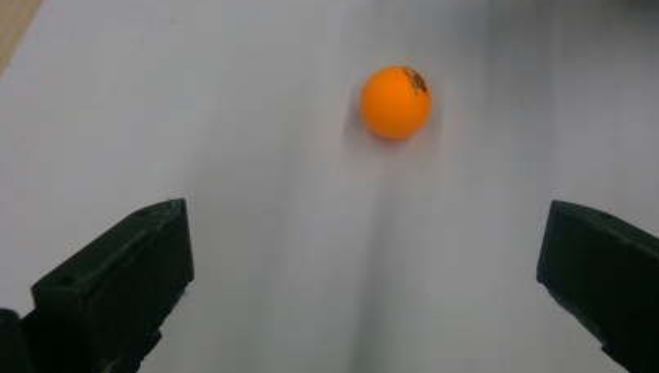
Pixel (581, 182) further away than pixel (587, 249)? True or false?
True
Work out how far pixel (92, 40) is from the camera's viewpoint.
0.289 metres
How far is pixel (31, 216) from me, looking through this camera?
0.238 metres
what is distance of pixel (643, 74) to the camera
0.210 metres
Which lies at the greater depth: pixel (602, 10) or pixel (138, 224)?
Pixel (602, 10)
